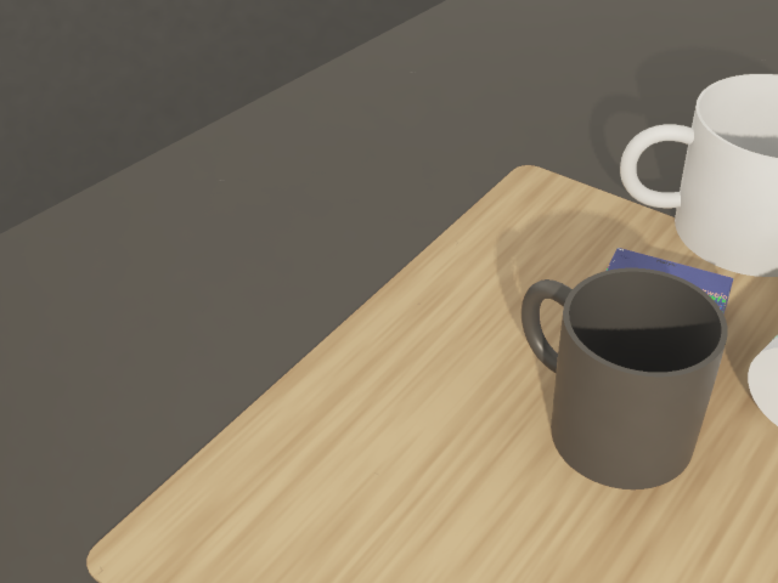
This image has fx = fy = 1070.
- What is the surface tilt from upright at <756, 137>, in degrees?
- 1°
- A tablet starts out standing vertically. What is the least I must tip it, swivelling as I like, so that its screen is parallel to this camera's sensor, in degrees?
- 41°
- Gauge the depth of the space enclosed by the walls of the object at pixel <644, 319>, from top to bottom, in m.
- 0.077 metres
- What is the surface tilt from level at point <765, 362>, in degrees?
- 90°
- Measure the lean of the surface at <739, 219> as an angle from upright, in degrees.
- 1°
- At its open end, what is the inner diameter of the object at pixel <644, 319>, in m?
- 0.072 metres
